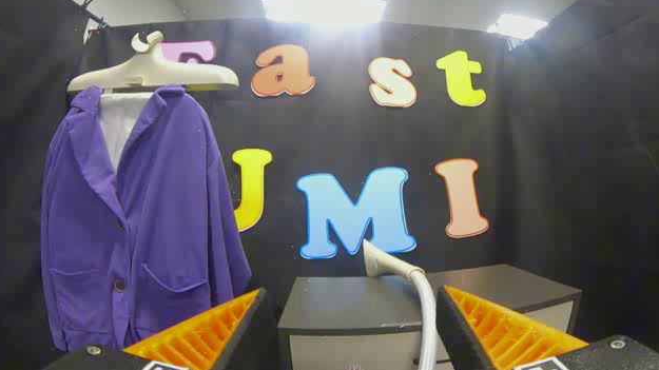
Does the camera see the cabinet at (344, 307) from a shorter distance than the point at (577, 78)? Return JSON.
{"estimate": true}

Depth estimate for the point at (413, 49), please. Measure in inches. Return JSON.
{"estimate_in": 47.2}

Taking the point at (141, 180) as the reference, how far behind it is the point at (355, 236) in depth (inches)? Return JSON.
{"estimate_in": 19.4}

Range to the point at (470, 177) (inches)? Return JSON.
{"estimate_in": 43.2}

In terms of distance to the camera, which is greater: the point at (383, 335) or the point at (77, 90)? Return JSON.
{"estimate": "point at (77, 90)"}

